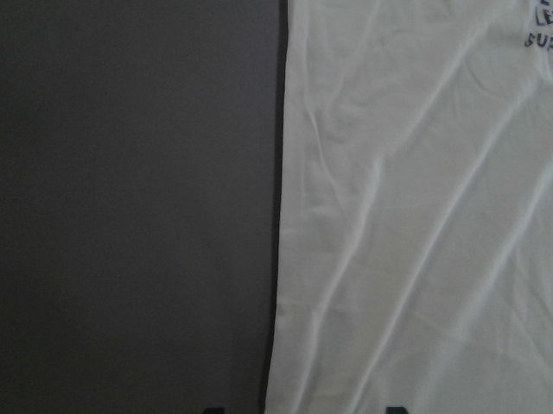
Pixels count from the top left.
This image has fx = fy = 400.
Going straight from the surface at (217, 390) to the surface at (244, 187) covers 0.083 m.
Going straight from the surface at (130, 214) to the surface at (142, 136) covers 0.033 m.
Going straight from the surface at (193, 275) to the surface at (171, 103) covers 0.074 m.
From the lens, the surface at (244, 187) is about 0.174 m away.
